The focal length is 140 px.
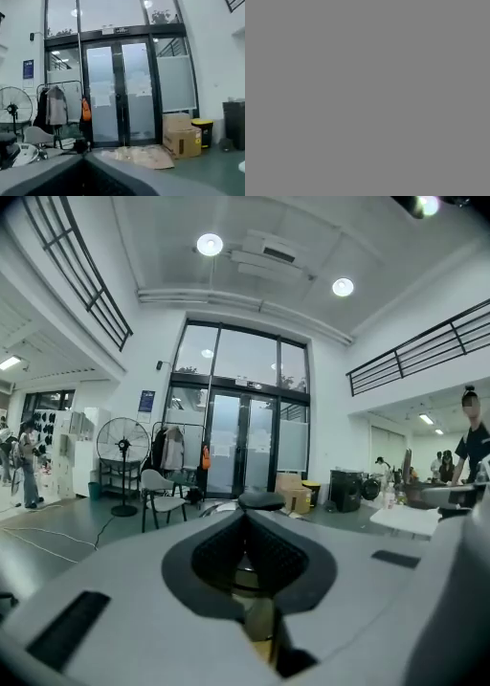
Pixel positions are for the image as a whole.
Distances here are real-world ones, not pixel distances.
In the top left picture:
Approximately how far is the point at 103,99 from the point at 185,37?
2565 mm

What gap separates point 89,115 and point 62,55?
166.0 centimetres

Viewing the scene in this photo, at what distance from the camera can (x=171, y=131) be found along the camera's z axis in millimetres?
2615

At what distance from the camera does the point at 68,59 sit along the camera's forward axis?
10.248ft

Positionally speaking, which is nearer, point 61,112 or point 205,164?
point 205,164

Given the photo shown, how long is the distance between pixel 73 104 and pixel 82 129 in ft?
2.17

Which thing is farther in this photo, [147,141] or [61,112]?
[147,141]

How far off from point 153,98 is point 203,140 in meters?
1.34

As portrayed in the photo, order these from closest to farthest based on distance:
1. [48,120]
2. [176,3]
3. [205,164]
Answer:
[205,164] → [48,120] → [176,3]

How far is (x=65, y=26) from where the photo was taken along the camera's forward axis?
3.14 m

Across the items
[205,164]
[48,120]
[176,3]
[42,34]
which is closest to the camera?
[205,164]

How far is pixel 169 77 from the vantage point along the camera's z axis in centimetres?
334.6

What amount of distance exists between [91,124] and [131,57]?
1.78 metres

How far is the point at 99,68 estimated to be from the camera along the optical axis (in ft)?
10.42

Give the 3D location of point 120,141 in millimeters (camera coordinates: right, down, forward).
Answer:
(-23, 978, 3213)

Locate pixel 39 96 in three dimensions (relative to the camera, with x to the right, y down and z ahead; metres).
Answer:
(-1.649, -0.017, 2.530)

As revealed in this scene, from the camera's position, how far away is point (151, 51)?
3.25m

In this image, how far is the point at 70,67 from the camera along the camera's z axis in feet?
10.24

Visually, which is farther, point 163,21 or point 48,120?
point 163,21

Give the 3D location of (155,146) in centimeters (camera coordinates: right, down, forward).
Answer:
(73.8, 106.1, 312.6)

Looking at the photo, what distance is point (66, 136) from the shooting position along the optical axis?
3.09m

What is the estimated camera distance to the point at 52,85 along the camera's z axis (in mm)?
2803

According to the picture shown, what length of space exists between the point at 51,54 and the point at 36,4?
4.914ft
